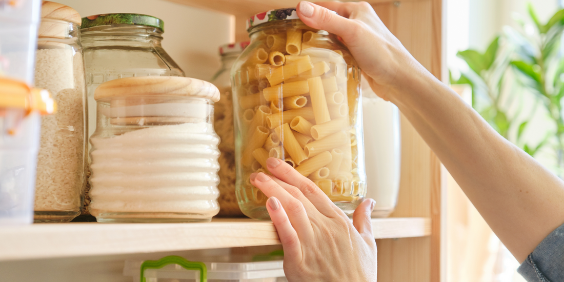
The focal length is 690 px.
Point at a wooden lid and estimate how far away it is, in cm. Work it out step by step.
Location: (157, 87)
Edges: (96, 88), (216, 87)
Apparent size = √((216 - 96)² + (88 - 87)²) = 120 px
True size ≈ 10.5 cm
Distance from the camera = focal length × true size / apparent size = 690 × 10.5 / 120 = 60.4 cm
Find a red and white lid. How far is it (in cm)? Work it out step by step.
Location: (272, 16)
Edges: (246, 22), (296, 12)
Apparent size = √((296 - 246)² + (22 - 12)²) = 51 px
True size ≈ 5.4 cm
Distance from the camera = focal length × true size / apparent size = 690 × 5.4 / 51 = 73.1 cm
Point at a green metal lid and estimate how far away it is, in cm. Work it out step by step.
Location: (122, 20)
Edges: (82, 20), (164, 22)
Apparent size = √((164 - 82)² + (22 - 20)²) = 82 px
True size ≈ 8.3 cm
Distance from the camera = focal length × true size / apparent size = 690 × 8.3 / 82 = 69.8 cm
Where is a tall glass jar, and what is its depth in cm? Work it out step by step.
Location: (297, 110)
Edges: (277, 10), (344, 212)
Apparent size = √((344 - 277)² + (212 - 10)²) = 213 px
True size ≈ 22.0 cm
Distance from the camera = focal length × true size / apparent size = 690 × 22.0 / 213 = 71.3 cm
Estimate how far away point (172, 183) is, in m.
0.605
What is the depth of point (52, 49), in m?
0.619
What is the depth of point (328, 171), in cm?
69.8
